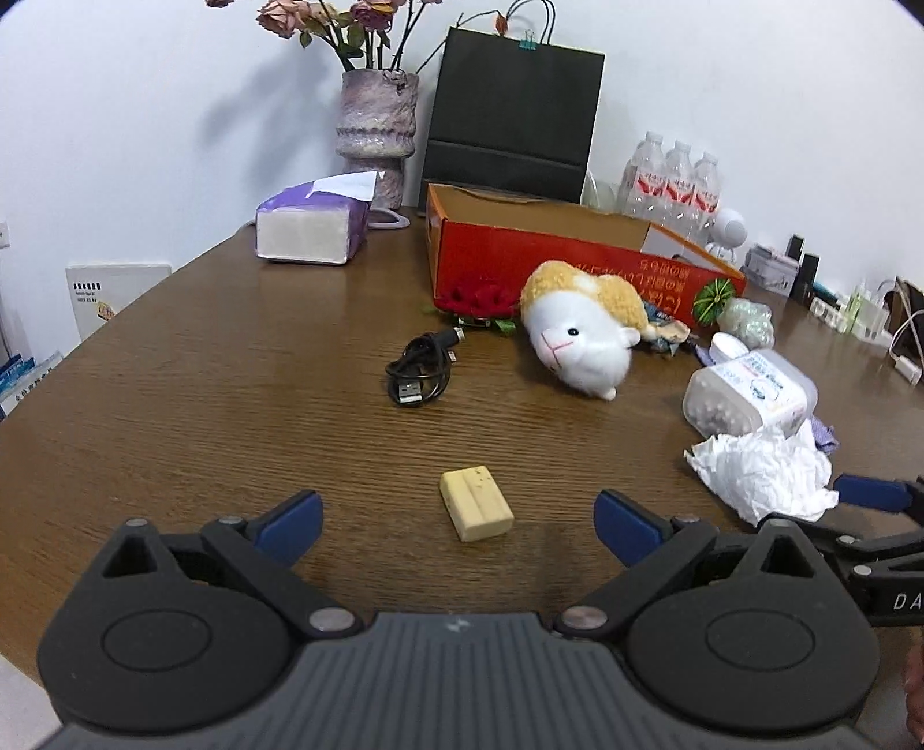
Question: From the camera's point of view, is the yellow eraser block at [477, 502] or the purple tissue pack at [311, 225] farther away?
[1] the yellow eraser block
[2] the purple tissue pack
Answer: [2]

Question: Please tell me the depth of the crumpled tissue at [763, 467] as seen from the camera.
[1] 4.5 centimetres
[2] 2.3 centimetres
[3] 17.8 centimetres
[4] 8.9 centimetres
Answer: [3]

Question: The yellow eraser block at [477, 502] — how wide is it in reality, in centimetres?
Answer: 2.4 centimetres

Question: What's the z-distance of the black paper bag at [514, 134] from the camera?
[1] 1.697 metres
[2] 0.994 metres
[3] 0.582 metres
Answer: [3]

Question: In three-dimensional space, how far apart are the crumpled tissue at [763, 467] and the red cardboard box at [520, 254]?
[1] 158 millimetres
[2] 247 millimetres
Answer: [2]

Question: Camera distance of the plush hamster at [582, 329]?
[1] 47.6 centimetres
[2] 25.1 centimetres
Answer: [2]

